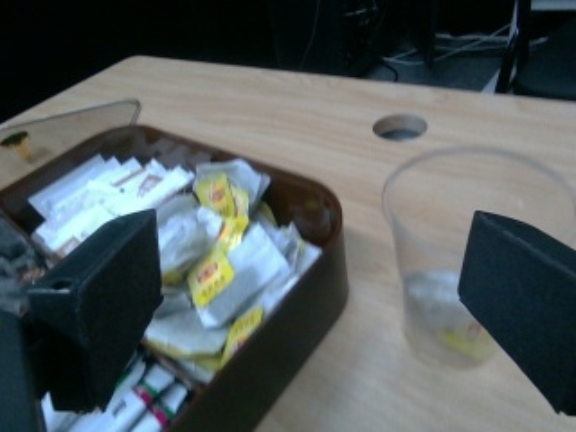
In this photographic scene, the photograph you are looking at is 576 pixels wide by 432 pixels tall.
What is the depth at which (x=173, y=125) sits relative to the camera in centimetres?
46.7

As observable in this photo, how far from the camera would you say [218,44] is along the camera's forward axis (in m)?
1.645

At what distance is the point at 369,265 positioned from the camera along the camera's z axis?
0.853 ft

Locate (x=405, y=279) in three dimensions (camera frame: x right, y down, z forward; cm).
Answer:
(5.2, 2.8, 17.6)

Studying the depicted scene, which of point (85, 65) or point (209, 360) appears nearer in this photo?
point (209, 360)

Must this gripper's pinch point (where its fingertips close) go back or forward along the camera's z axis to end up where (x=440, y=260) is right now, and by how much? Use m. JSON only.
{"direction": "forward", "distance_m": 0.028}

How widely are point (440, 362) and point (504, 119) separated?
24.9 cm

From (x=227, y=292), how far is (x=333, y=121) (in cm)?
25.2

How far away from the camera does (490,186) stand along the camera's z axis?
0.182 metres

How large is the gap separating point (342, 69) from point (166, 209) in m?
1.572

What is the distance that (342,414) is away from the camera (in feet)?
0.638

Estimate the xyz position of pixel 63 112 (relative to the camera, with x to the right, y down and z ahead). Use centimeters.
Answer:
(-33.1, -15.3, 56.2)

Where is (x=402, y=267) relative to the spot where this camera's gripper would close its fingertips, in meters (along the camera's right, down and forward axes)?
(0.046, 0.016, 0.060)

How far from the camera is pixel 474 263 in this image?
0.088 metres

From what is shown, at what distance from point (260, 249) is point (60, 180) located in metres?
0.207

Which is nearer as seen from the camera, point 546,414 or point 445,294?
point 445,294

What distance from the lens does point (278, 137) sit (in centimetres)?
40.0

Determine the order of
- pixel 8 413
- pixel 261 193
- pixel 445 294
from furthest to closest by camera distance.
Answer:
pixel 261 193, pixel 445 294, pixel 8 413

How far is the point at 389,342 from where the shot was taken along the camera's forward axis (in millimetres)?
218

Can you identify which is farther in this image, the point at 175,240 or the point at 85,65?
the point at 85,65

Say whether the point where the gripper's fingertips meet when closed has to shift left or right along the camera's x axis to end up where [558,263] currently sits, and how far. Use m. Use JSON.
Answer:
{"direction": "right", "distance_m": 0.041}

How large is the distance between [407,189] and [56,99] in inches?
24.85

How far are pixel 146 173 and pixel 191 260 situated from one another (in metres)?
0.141

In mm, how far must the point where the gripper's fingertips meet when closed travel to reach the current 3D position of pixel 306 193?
127

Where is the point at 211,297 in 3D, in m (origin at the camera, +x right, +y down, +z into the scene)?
(-0.042, 0.045, 0.213)

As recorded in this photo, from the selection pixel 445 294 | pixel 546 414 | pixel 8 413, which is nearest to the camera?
pixel 8 413

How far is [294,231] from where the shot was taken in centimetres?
26.7
